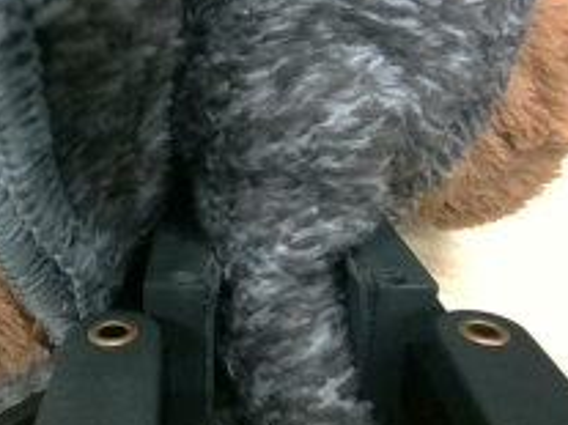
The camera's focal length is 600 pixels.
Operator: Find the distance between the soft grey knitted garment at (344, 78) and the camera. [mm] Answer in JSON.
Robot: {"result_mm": 77}
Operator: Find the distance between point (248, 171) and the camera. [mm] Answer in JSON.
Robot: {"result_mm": 80}
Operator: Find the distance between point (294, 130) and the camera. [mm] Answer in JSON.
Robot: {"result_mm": 77}
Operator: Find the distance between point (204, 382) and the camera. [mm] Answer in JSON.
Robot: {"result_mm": 76}
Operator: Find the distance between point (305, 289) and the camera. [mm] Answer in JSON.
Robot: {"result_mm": 82}
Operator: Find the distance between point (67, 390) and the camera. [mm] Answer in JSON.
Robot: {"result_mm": 60}
